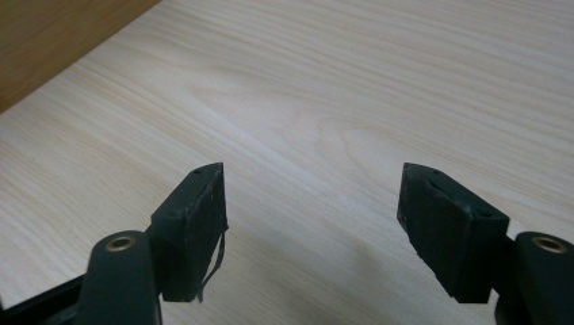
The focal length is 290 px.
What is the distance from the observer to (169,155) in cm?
14.8

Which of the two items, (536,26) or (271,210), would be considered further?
(536,26)

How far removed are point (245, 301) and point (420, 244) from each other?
0.220 feet

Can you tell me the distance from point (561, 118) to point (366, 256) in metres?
0.136

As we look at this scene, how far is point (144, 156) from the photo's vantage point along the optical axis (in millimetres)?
147

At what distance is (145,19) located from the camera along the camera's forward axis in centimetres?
21.0

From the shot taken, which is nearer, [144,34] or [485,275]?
[485,275]

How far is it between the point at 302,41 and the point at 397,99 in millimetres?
74

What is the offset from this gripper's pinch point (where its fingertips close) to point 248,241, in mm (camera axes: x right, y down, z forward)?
(-25, 25, 12)

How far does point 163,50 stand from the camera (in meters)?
0.191

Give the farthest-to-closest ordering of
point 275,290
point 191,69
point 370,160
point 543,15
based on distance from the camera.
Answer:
point 543,15, point 191,69, point 370,160, point 275,290

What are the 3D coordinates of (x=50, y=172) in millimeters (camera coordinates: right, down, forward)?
(-115, 5, 143)

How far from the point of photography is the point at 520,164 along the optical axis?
0.142m

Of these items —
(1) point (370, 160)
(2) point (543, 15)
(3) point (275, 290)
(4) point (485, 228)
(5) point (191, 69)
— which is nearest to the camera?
(4) point (485, 228)

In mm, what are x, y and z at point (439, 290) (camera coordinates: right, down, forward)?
(59, 49, 113)

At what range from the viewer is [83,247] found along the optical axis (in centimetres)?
12.4

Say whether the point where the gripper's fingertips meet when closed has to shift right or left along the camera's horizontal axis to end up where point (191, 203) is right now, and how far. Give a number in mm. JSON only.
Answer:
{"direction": "left", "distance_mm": 32}

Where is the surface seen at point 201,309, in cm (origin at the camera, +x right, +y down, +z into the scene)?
(-3.2, 5.5, 11.1)

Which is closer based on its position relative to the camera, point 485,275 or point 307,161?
point 485,275

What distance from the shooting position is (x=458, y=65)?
18.0 centimetres

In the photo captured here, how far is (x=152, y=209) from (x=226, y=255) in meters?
0.041

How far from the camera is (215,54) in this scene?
18.8cm

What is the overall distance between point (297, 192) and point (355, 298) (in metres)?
0.050

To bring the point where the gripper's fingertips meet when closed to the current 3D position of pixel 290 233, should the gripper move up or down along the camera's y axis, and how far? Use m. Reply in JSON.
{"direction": "down", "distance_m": 0.022}

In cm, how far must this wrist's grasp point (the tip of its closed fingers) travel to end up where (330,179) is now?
3.0

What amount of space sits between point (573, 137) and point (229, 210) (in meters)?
0.177

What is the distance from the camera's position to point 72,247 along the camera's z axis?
12.4 cm
